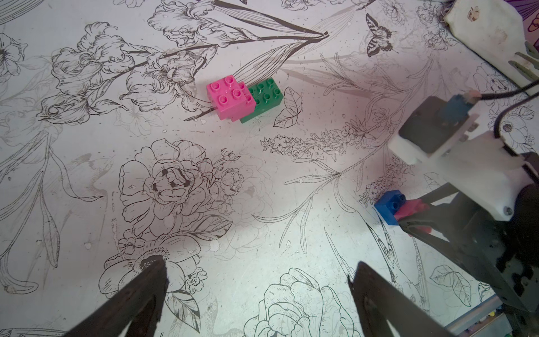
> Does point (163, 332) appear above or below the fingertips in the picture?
below
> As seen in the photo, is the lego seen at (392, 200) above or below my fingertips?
above
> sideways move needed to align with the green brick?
right by 0.3 in
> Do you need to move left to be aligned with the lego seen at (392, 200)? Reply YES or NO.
NO
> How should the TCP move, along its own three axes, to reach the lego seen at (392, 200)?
right by 6.7 in, down by 2.4 in, forward by 5.4 in
